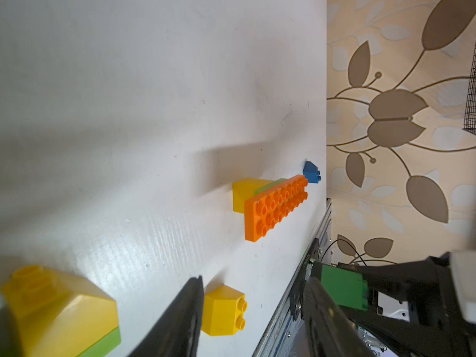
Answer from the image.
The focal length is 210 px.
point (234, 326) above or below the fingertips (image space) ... Below.
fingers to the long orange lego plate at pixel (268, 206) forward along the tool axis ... 0.081 metres.
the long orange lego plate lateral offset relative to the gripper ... Right 0.012 metres.
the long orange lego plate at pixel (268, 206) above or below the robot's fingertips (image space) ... Above.
